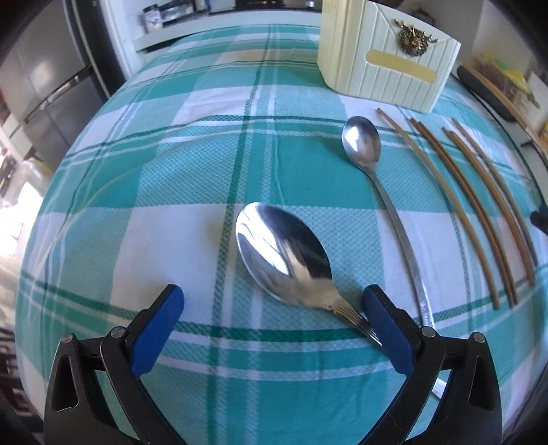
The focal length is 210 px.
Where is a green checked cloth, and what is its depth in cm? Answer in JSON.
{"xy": [233, 119], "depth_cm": 18.2}
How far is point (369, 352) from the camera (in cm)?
9.6
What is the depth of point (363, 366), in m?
0.093
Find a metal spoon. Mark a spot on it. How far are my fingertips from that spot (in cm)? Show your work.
Where the fingertips would meet: pixel (271, 281), depth ≈ 13.1 cm
Metal spoon: pixel (282, 254), depth ≈ 11.8 cm
Ahead = object depth - fingertip depth = 11.8 - 13.1 = -1.3 cm
Right of the fingertips ≈ 0.6 cm
Down from the fingertips ≈ -2.0 cm
Total distance = √(ahead² + right² + down²) = √((-1.3)² + 0.6² + (-2.0)²) = 2.5 cm
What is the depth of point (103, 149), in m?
0.179
